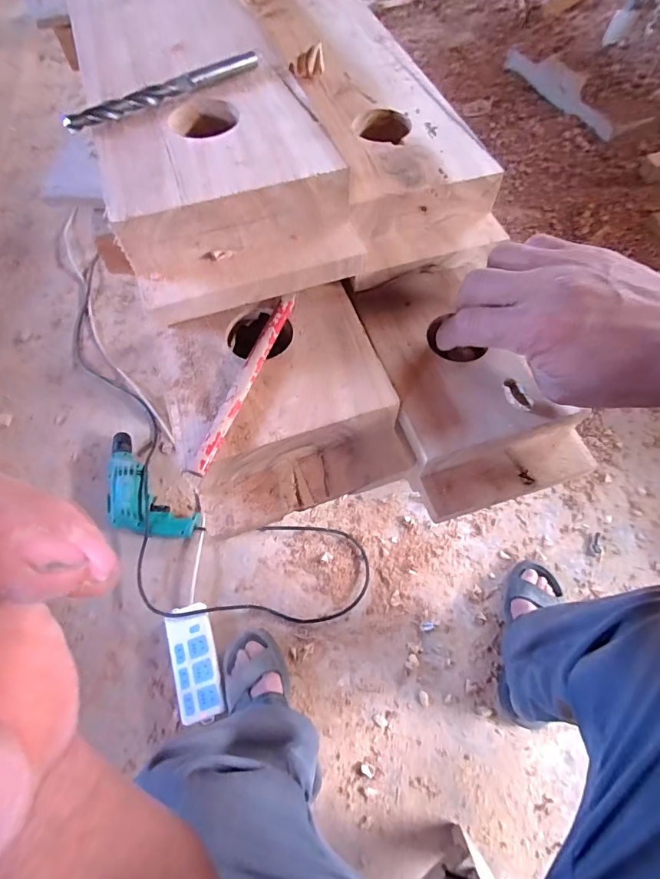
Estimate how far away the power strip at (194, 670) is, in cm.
80.0
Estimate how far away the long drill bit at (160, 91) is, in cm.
27.6
